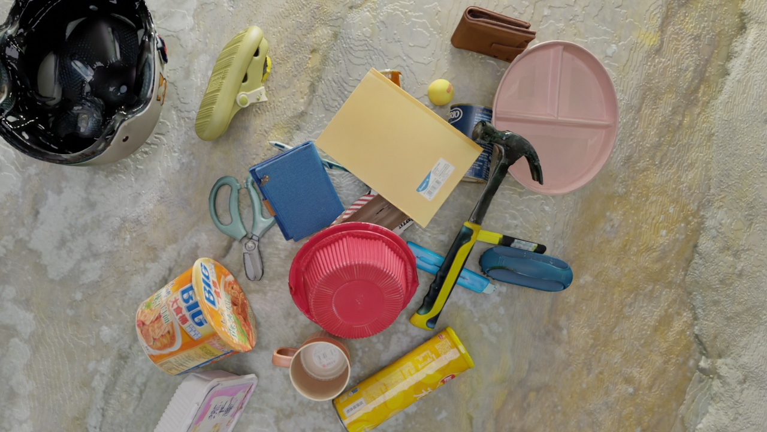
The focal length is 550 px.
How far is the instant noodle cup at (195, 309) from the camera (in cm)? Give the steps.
Opposite edges: (141, 346), (244, 294)
True size parallel to the image plane ≈ 16.6 cm
Size in the image = sqrt((244 - 141)^2 + (346 - 294)^2) = 115 px
Distance = focal length * true size / size in the image = 550 * 16.6 / 115 = 79.4 cm
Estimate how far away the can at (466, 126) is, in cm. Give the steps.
Opposite edges: (469, 104), (473, 182)
True size parallel to the image plane ≈ 11.9 cm
Size in the image = sqrt((473 - 469)^2 + (182 - 104)^2) = 78 px
Distance = focal length * true size / size in the image = 550 * 11.9 / 78 = 83.9 cm
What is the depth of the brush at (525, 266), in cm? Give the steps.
Opposite edges: (479, 259), (572, 278)
True size parallel to the image plane ≈ 14.5 cm
Size in the image = sqrt((572 - 479)^2 + (278 - 259)^2) = 95 px
Distance = focal length * true size / size in the image = 550 * 14.5 / 95 = 83.9 cm
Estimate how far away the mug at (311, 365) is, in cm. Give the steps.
Opposite edges: (271, 361), (350, 361)
True size parallel to the image plane ≈ 11.5 cm
Size in the image = 350 - 271 = 79 px
Distance = focal length * true size / size in the image = 550 * 11.5 / 79 = 80.1 cm
